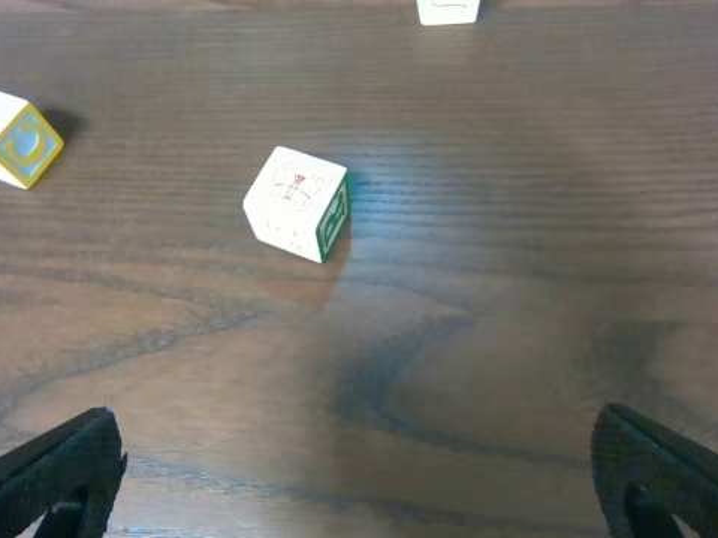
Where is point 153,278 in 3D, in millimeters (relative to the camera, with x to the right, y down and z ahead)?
(-86, 4, 201)

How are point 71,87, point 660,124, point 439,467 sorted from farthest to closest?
point 71,87
point 660,124
point 439,467

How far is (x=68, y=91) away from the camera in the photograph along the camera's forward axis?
0.25m

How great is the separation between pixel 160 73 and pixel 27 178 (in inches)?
3.33

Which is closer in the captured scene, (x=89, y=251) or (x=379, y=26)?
(x=89, y=251)

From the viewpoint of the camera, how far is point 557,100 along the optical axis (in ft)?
0.78

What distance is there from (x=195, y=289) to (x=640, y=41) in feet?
0.83

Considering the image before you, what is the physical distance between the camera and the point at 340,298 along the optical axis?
0.640 ft

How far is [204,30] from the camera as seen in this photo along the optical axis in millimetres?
265

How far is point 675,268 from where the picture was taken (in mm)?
197

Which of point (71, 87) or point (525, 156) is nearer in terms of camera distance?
point (525, 156)

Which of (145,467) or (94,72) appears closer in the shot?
(145,467)

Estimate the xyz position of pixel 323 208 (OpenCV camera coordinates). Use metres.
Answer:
(-0.013, -0.022, 0.179)

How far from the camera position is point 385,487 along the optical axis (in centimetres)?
16.5

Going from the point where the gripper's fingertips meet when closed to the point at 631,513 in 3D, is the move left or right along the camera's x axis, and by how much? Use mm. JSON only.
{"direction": "right", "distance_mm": 47}

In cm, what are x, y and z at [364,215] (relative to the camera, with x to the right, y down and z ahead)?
(0.2, -2.3, 21.1)

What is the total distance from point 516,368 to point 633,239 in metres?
0.08

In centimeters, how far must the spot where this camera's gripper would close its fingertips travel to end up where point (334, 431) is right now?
8.2

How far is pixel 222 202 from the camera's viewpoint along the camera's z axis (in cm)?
21.6

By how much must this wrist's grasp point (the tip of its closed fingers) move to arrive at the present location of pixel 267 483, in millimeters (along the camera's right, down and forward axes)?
(-30, 40, 72)

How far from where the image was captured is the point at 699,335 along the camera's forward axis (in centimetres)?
18.5

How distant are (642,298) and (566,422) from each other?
0.197ft

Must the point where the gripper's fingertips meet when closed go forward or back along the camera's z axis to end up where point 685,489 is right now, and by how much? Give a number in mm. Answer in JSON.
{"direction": "back", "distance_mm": 28}

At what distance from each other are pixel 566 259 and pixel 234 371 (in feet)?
0.46

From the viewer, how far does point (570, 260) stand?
20.0cm

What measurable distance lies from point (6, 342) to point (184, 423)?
84 millimetres

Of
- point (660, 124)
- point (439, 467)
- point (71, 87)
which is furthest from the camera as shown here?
point (71, 87)
